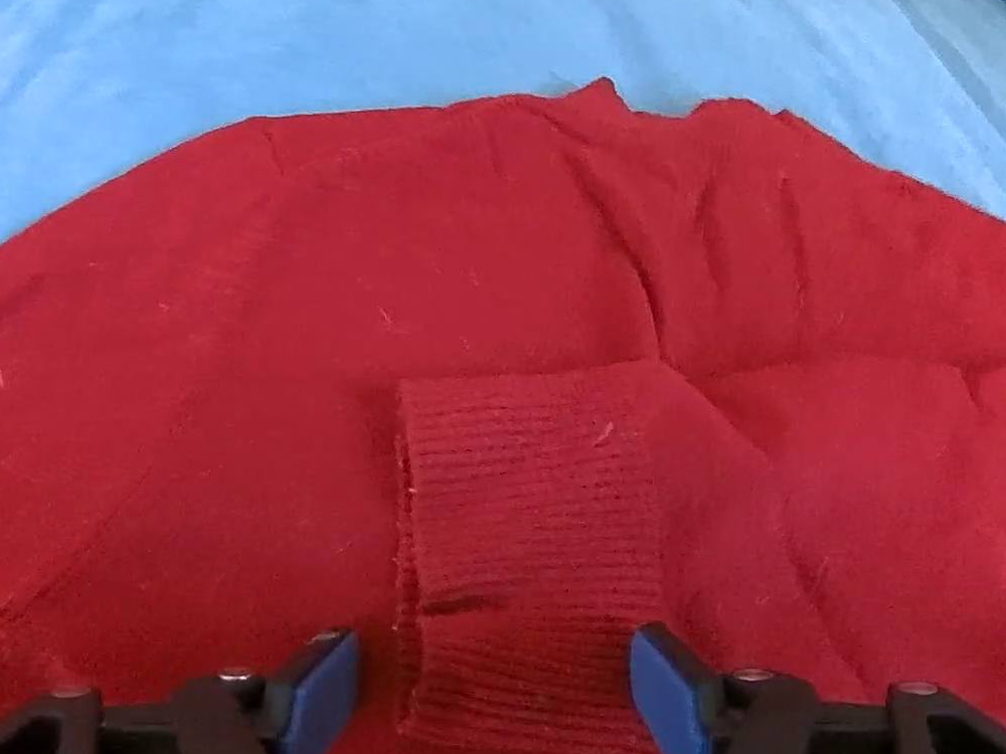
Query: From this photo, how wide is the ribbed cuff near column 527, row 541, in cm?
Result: 5.8 cm
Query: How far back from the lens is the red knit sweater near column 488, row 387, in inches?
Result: 6.9 in
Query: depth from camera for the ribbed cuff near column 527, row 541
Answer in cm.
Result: 16.1 cm
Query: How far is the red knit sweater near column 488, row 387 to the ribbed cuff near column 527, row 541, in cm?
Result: 4.0 cm
